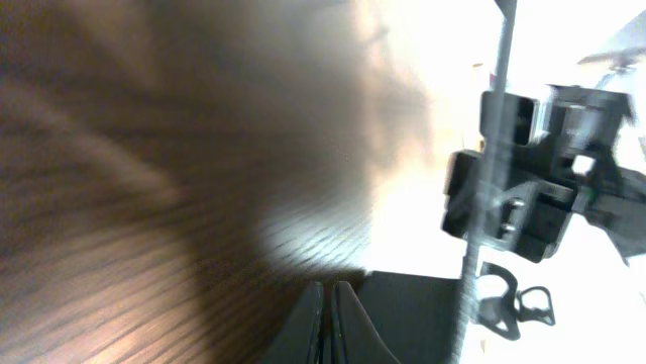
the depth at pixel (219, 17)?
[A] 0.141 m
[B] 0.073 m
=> [A] 0.141 m
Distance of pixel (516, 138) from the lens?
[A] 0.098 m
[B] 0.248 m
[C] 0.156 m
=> [B] 0.248 m
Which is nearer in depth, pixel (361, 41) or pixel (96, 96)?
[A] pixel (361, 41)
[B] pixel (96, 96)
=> [B] pixel (96, 96)
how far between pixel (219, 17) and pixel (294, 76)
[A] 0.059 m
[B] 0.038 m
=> [A] 0.059 m
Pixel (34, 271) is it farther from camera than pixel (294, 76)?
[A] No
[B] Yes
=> [A] No
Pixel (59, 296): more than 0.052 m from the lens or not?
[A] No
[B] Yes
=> [B] Yes
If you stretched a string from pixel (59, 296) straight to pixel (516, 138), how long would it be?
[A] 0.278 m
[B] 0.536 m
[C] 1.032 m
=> [A] 0.278 m
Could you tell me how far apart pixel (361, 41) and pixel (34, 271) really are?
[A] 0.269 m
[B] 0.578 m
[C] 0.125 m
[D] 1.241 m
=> [A] 0.269 m
